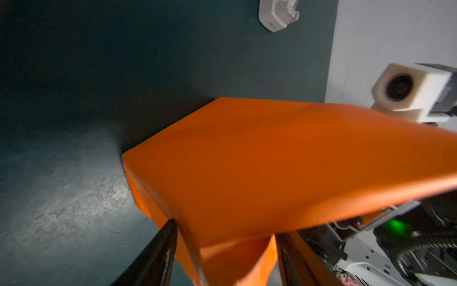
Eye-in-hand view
How should the jaws travel relative to themselves to get to the small white-grey tape dispenser @ 277,14? A rough figure will do.
=> 7 cm right, 13 cm up, 22 cm forward
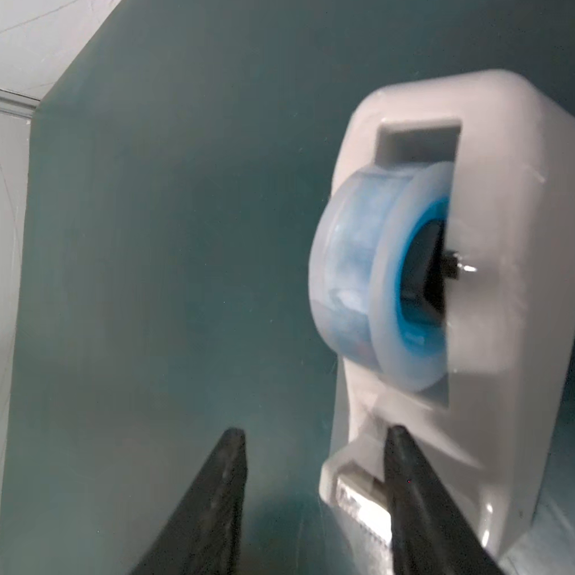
How should the jaws travel relative to themselves to get to the blue-cored tape roll @ 364,267? A rough figure will do.
=> 1 cm right, 4 cm up, 1 cm forward
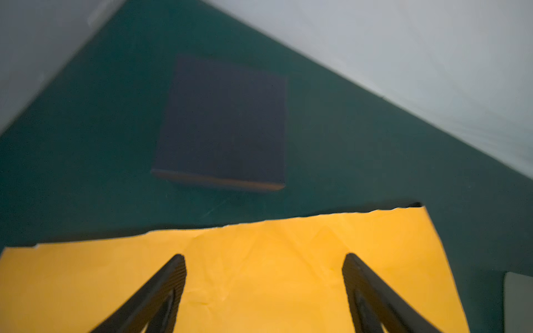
How should the jaws travel relative to themselves to get to the gift box @ 222,121? A rough figure will do.
=> 5 cm left, 3 cm up, 14 cm forward
